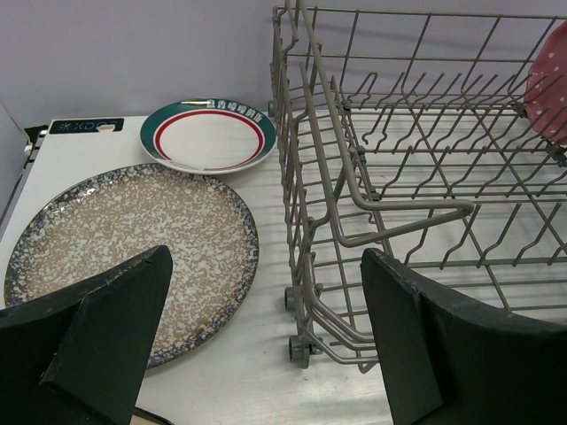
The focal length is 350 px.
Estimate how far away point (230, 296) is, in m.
0.38
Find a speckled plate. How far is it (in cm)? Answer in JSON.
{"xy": [122, 212], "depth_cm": 44.1}
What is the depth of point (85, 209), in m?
0.44
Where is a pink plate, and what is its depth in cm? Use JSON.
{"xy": [546, 93], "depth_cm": 51.3}
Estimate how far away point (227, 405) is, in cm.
32.0
